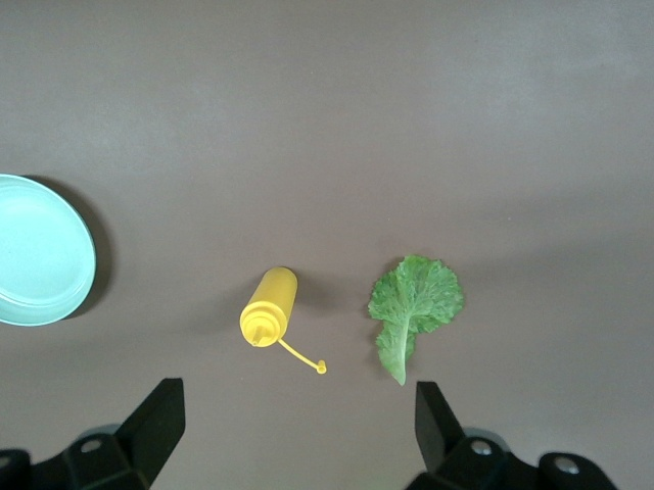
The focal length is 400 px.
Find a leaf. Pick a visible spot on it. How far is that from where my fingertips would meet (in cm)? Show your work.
Where the fingertips would meet: at (303, 390), depth ≈ 16.4 cm
Leaf: at (411, 311), depth ≈ 51.5 cm
Ahead = object depth - fingertip depth = 51.5 - 16.4 = 35.1 cm
Right of the fingertips ≈ 11.7 cm
Down from the fingertips ≈ 2.5 cm
Straight-line distance = √(ahead² + right² + down²) = √(35.1² + 11.7² + 2.5²) = 37.1 cm
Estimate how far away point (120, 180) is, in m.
0.498
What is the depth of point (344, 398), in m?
0.570
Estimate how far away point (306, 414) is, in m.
0.576
